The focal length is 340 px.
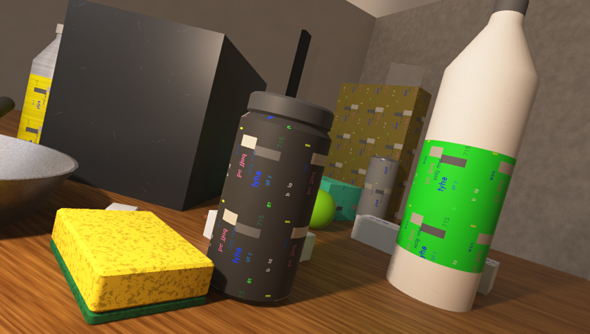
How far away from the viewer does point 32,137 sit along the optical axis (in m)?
0.479

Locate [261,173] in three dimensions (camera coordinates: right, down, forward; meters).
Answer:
(-0.022, 0.004, 0.224)

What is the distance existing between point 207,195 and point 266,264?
0.970ft

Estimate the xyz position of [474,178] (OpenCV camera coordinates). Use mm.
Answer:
(166, 11, 314)

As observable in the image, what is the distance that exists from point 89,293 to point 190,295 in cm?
5.6

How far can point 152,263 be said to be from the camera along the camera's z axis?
19.4 cm

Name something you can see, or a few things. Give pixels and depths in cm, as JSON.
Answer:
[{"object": "sponge", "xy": [127, 264], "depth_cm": 18.6}, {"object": "bottle", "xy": [467, 164], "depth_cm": 31.6}, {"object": "jar", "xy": [268, 197], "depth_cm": 22.4}, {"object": "can", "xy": [377, 186], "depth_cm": 60.8}]

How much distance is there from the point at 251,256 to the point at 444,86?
26.1 centimetres

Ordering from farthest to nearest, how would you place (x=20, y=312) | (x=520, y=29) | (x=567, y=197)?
(x=567, y=197)
(x=520, y=29)
(x=20, y=312)

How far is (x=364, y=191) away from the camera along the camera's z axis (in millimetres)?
622

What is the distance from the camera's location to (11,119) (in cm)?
81.9

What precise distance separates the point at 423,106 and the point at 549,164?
2284 mm

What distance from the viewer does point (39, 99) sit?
1.559ft

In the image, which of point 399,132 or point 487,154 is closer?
point 487,154

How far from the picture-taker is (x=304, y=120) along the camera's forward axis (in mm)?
225

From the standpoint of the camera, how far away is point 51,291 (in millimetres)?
192

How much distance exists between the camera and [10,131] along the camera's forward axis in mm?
657

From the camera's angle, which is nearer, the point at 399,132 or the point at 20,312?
the point at 20,312
